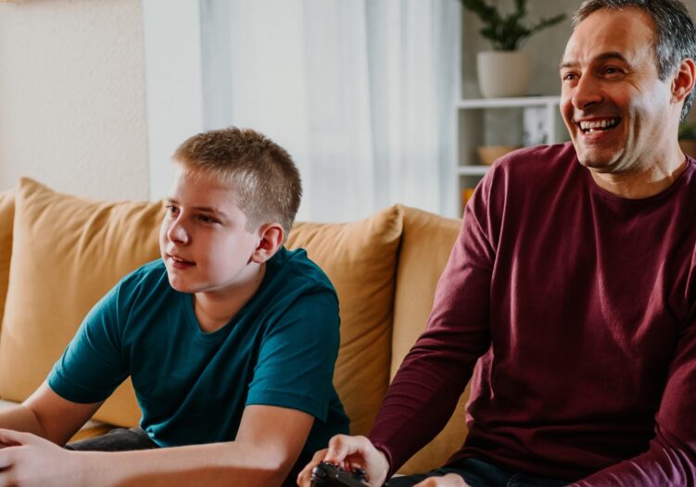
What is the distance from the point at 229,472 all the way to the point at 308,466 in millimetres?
152

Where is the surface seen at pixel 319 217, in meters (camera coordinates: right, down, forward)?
(-0.11, -0.10, 3.33)

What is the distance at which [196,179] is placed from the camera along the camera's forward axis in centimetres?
139

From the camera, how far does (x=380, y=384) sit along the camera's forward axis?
5.50 ft

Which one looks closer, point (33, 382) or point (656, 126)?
point (656, 126)

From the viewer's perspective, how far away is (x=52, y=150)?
2.76m

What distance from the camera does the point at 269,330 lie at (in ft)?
4.58

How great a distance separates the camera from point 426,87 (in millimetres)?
4035

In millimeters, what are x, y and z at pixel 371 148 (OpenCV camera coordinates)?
(89, -367, 3502)

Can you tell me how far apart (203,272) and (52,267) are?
0.78 m

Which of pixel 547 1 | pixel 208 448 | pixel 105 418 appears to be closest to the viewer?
pixel 208 448

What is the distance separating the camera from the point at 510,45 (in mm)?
4301

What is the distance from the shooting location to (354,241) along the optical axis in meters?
1.72

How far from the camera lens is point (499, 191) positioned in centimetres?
143

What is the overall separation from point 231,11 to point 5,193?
1018 mm

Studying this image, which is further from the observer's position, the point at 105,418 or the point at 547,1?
the point at 547,1

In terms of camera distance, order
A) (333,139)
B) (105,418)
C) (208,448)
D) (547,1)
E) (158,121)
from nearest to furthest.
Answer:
(208,448) → (105,418) → (158,121) → (333,139) → (547,1)

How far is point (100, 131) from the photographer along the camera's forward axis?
267cm

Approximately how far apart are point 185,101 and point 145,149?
21 centimetres

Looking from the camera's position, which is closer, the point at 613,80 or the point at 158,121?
the point at 613,80

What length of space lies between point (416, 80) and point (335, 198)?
2.81 ft

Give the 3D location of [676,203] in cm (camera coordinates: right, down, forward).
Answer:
(46, -6, 128)

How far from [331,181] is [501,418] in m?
2.07
